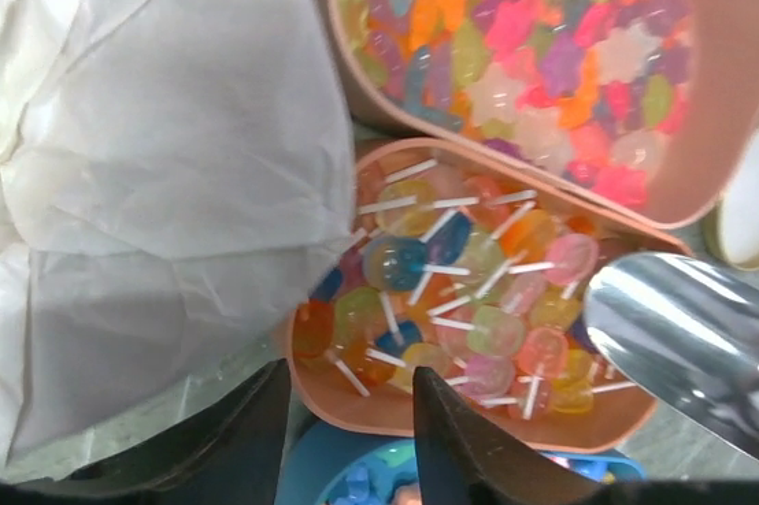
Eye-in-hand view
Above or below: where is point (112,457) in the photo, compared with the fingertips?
Below.

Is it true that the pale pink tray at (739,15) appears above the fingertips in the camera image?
Yes.

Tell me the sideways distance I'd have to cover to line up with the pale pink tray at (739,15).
15.3 cm to the right.

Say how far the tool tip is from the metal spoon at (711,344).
Approximately 14.3 cm.

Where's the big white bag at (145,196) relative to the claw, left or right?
Left.

